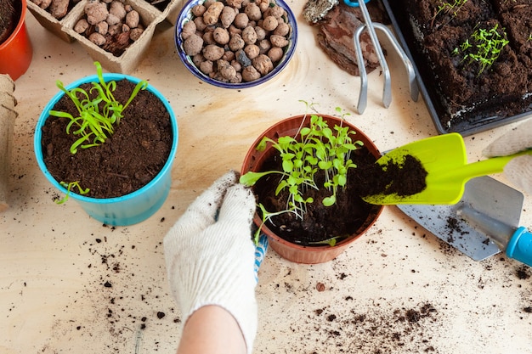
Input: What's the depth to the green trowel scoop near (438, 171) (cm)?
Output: 70.9 cm
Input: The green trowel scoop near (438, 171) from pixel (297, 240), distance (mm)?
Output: 157 mm
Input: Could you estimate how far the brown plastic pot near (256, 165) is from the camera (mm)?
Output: 775 mm
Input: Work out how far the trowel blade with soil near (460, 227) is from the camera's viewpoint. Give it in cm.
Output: 83.2 cm
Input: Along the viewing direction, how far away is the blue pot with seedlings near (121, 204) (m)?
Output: 0.758 m
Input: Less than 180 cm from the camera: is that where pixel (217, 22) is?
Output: Yep
